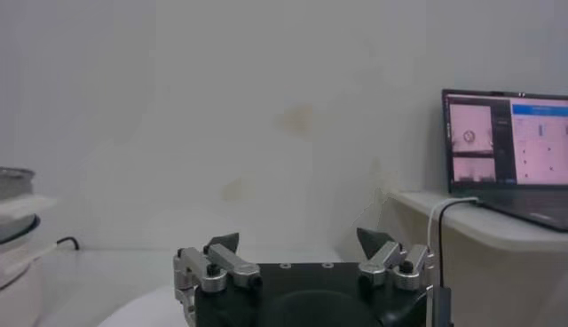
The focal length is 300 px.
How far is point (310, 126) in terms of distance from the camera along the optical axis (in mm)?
711

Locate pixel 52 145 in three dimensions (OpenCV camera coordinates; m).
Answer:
(-0.538, -0.050, 0.670)

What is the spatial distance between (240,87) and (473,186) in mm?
588

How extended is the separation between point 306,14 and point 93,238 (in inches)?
28.71

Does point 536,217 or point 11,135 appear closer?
point 536,217

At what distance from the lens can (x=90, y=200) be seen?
27.07 inches

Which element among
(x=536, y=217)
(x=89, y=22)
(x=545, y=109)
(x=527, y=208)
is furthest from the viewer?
(x=545, y=109)

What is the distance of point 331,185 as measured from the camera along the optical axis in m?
0.731

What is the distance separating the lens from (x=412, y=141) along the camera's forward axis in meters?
0.736

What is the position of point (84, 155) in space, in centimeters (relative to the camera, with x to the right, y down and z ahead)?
(-47.0, -2.6, 67.7)

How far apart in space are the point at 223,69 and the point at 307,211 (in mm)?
394

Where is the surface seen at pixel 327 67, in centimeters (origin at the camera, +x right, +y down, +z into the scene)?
(9.7, -23.7, 69.9)

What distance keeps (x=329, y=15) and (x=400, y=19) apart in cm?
17.3

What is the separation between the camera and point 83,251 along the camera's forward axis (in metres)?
0.685

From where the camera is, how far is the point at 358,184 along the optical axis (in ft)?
2.416

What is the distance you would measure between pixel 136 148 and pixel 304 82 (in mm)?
425

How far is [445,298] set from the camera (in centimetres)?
46.6

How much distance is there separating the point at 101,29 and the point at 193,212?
46.2 cm

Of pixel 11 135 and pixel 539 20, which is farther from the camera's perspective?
pixel 539 20

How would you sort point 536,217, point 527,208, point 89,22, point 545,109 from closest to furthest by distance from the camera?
point 536,217
point 527,208
point 89,22
point 545,109

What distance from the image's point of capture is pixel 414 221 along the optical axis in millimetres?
756

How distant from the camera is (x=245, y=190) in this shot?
0.715m

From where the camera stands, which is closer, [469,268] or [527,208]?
[527,208]
